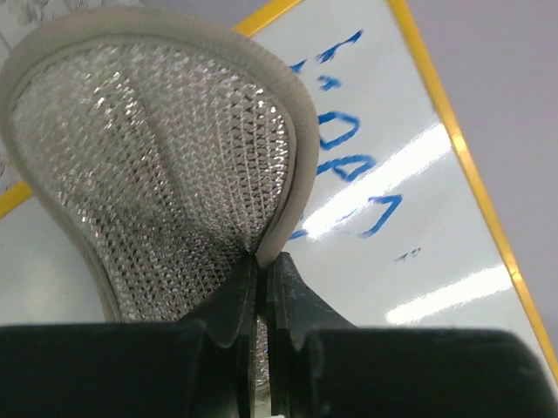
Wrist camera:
Point (330, 249) sits 15.7 centimetres from the camera.
The scene depth at the board @ (424, 261) is 16.8 centimetres.
The distance of the blue letters @ (342, 140) from the board @ (424, 261) is about 7.0 centimetres.
The depth of point (410, 183) is 15.2 centimetres.
For the blue letters @ (342, 140) versus point (122, 388), closer to the camera is point (122, 388).
